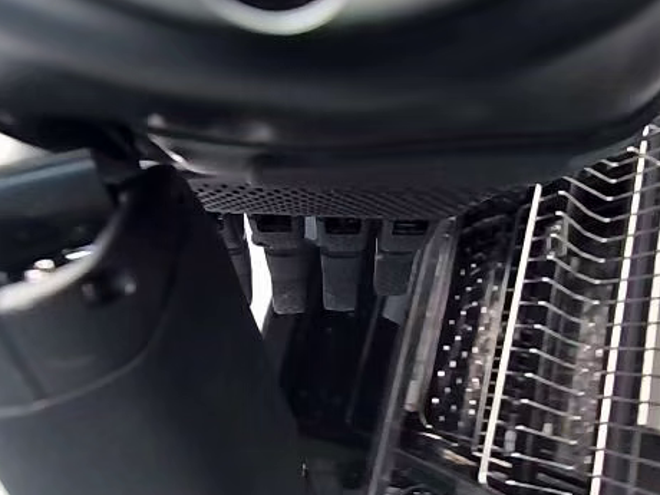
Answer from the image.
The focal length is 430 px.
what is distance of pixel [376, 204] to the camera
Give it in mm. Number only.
98
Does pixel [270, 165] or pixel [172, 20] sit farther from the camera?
pixel [270, 165]
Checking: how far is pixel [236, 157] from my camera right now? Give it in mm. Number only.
65
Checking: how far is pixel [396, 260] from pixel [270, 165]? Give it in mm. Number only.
98
